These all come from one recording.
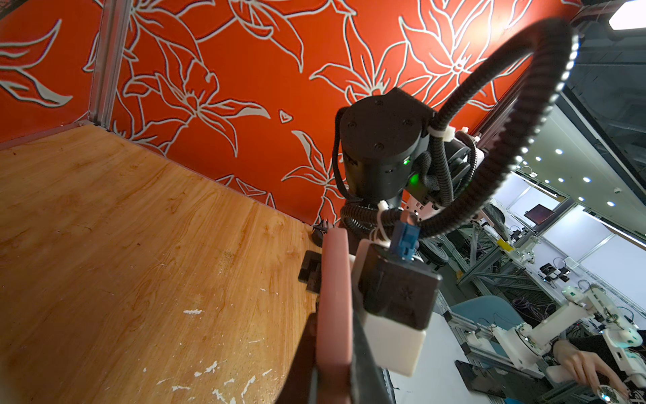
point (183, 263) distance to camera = 44 centimeters
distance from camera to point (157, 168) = 59 centimeters
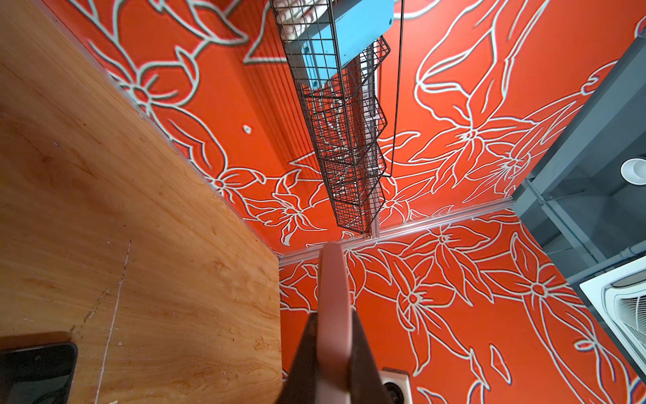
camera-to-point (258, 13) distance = 33 centimeters
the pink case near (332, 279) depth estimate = 8 centimeters
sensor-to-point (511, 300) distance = 72 centimeters
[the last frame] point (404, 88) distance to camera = 45 centimeters
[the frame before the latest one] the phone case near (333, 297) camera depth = 7 centimeters
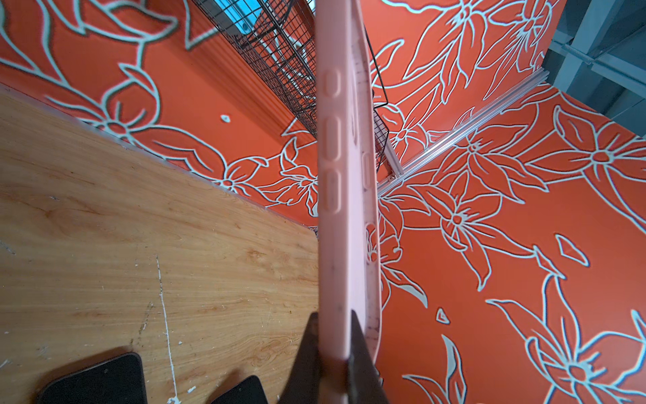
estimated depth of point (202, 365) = 30 centimeters
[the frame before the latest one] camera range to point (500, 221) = 85 centimeters
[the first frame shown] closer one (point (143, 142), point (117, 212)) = point (117, 212)
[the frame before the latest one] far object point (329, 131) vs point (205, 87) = point (329, 131)
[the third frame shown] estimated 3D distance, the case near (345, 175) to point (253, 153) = 52 centimeters
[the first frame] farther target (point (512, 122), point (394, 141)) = point (394, 141)
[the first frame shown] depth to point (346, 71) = 64 centimeters
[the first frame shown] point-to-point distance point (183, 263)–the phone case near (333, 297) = 47 centimeters
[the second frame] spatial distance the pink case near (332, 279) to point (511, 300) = 91 centimeters
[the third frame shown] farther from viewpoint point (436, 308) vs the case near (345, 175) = point (436, 308)
